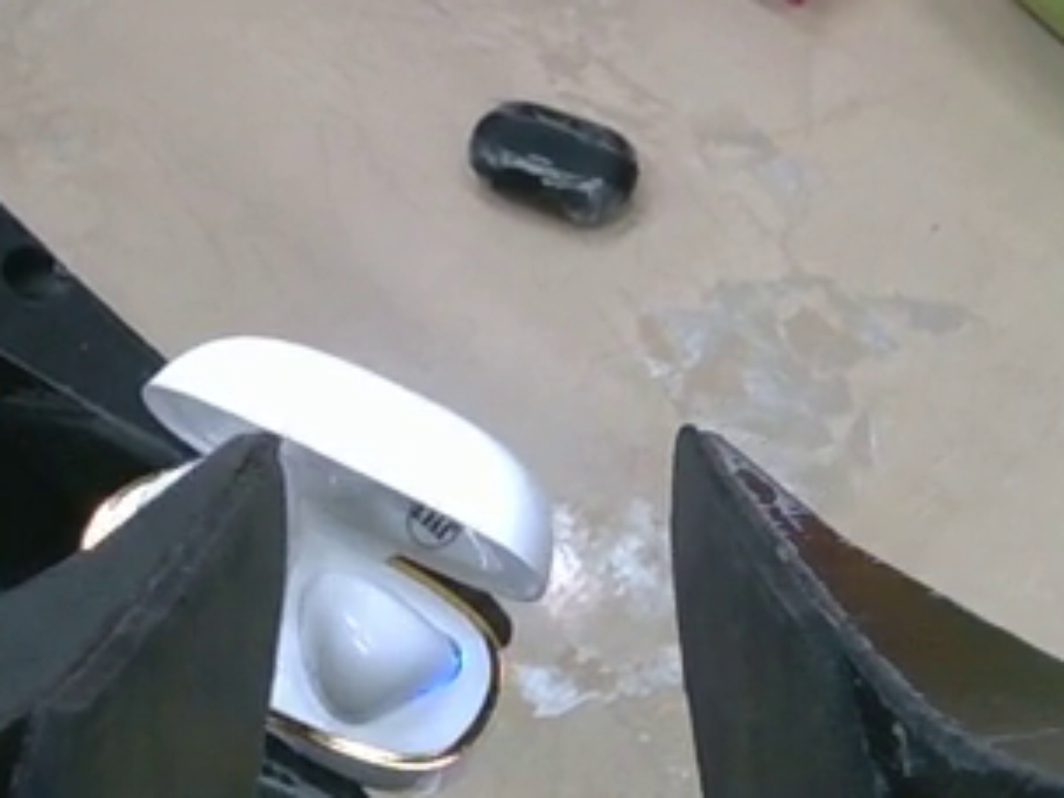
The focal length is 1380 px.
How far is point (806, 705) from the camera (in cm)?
8.5
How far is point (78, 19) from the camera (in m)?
0.619
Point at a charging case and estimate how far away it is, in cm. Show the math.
Position in the image: (407, 502)
Edges: (304, 346), (465, 753)
Apparent size = sqrt((465 - 304)^2 + (753 - 346)^2) = 438 px
Physical size: about 5.0 cm
Distance = focal length * physical size / apparent size = 1380 * 5.0 / 438 = 15.8 cm
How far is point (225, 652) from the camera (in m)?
0.115
